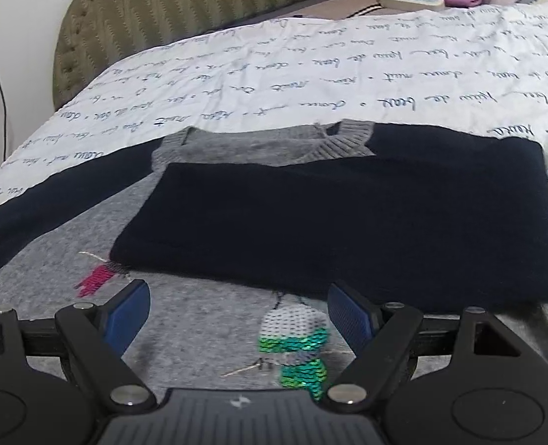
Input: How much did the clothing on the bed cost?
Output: Can't tell from the photo.
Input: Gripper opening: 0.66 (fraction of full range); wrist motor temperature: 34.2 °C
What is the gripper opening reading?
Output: 0.66 of full range
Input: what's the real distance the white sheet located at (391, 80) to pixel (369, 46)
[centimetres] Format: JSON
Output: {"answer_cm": 12.6}
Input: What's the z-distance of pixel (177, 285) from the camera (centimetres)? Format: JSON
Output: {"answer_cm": 22.3}
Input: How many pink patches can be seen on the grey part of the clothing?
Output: There is one pink patch.
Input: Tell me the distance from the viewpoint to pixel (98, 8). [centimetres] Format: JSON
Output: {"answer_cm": 75.5}
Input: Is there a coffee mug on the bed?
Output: No, there is no coffee mug on the bed.
